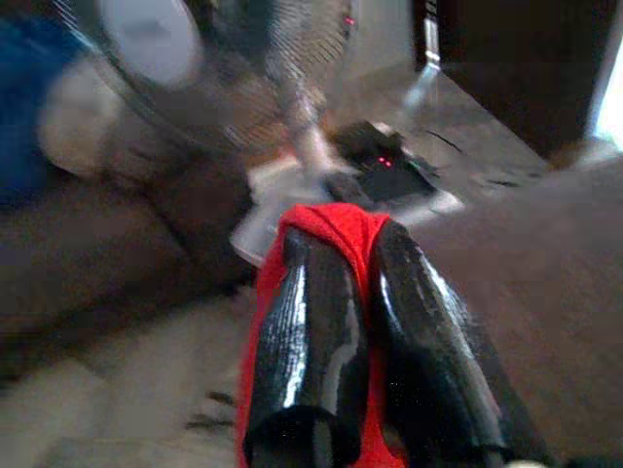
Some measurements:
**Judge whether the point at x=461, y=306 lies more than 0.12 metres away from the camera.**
no

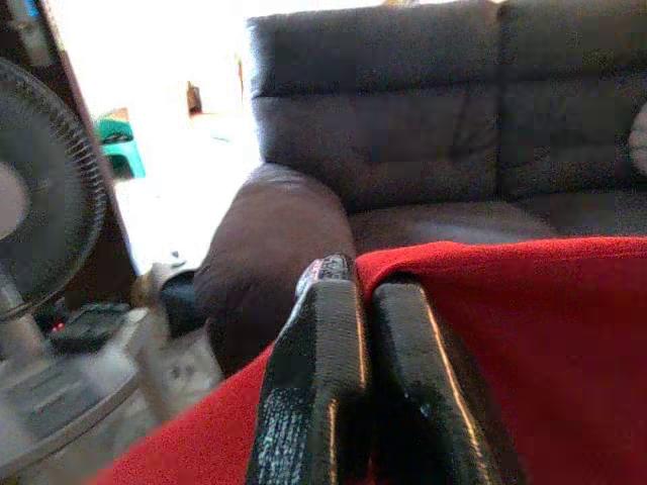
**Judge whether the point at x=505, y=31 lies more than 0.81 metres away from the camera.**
yes

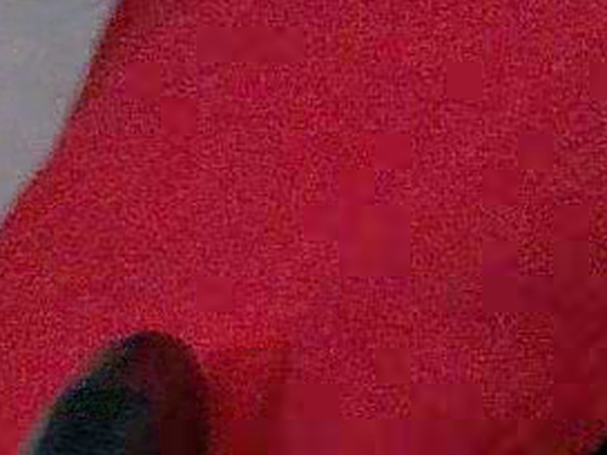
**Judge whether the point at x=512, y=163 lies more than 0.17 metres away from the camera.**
no

